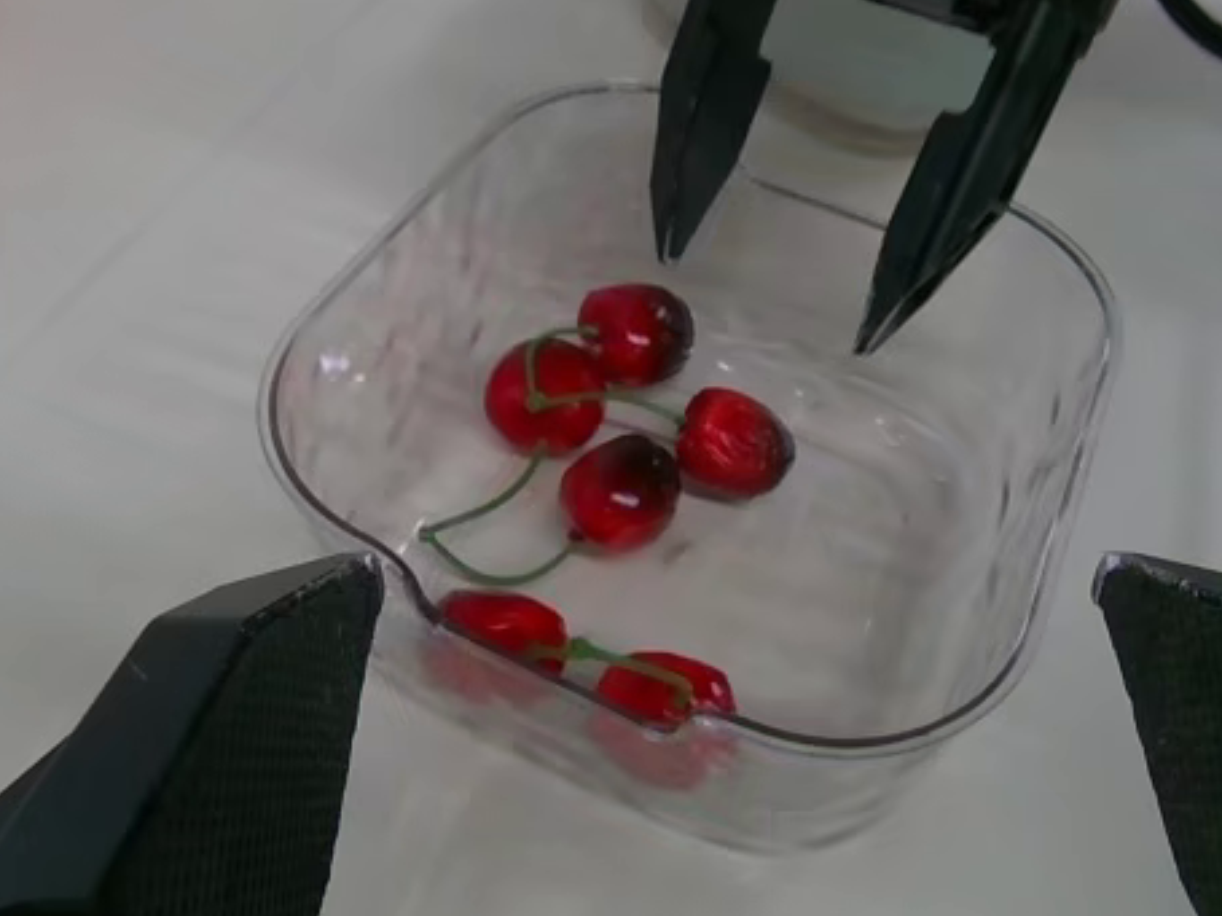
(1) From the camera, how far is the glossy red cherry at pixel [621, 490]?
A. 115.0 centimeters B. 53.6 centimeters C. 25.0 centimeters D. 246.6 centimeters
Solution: C
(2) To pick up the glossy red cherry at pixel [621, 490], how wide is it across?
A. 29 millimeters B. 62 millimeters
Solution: A
